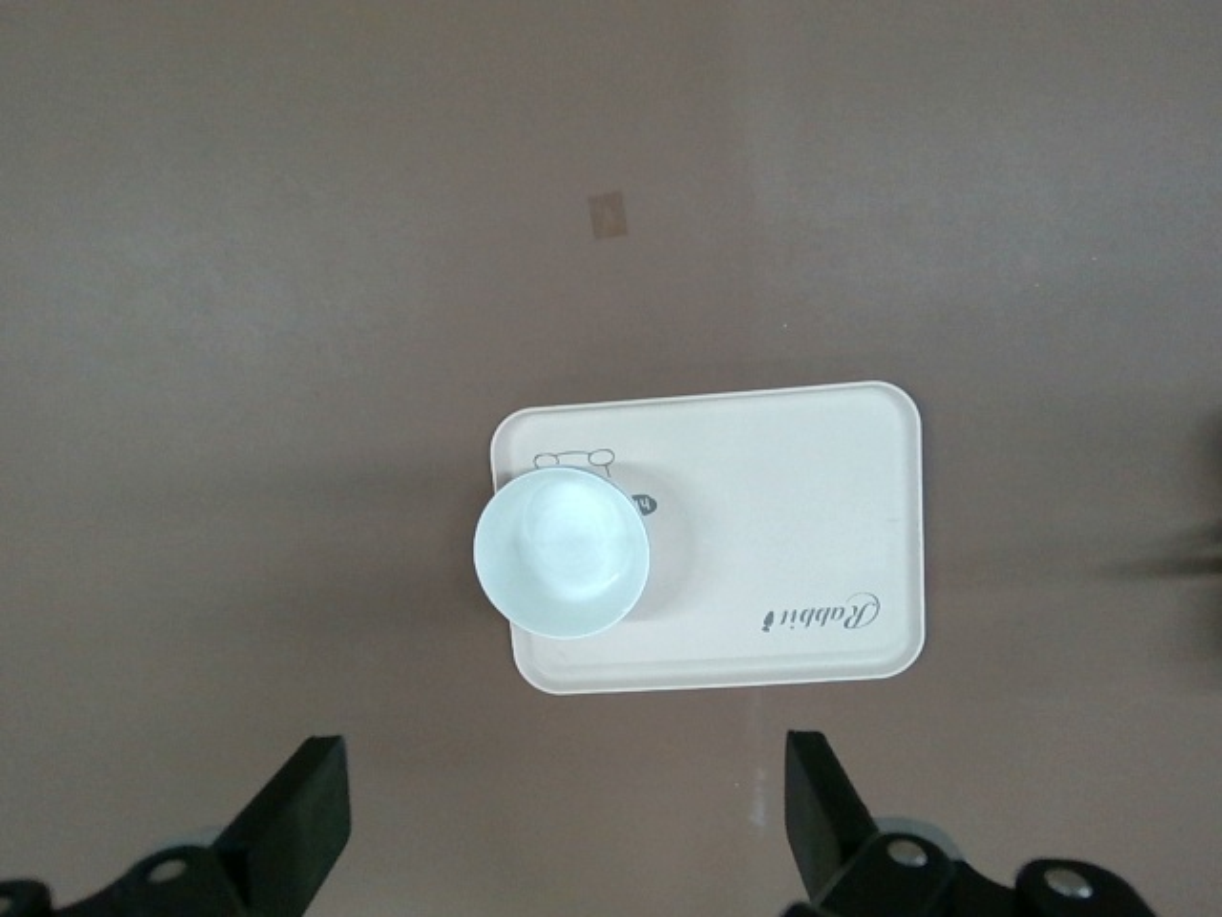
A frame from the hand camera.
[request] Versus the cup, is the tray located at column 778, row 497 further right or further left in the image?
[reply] right
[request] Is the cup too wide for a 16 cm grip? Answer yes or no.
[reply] no
